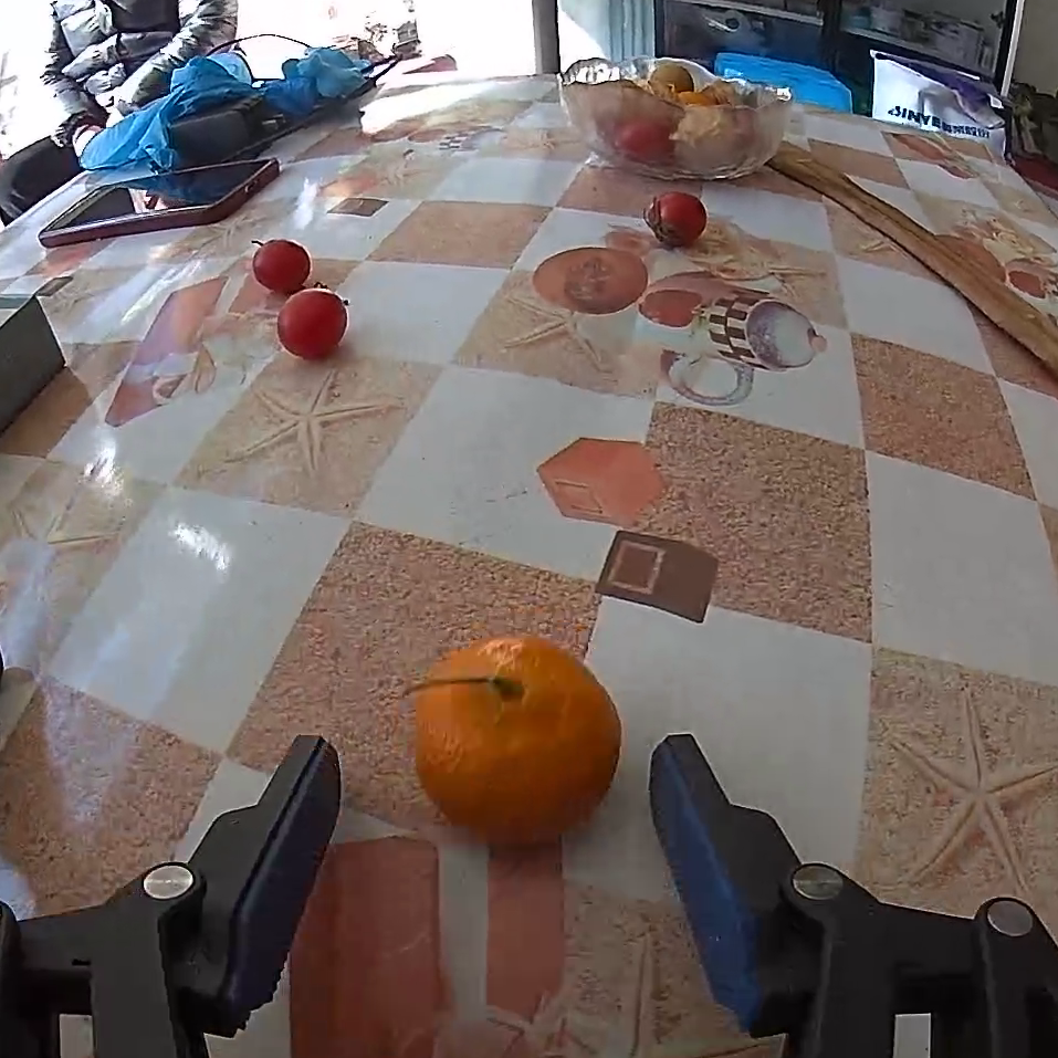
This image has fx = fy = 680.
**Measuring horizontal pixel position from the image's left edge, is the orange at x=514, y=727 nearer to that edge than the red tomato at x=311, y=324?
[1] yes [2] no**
2

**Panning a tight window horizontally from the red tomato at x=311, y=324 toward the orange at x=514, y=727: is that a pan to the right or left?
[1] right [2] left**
1

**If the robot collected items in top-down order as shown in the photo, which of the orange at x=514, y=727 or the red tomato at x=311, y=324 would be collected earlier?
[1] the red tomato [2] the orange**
1

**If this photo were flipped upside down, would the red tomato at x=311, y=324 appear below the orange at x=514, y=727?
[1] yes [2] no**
1

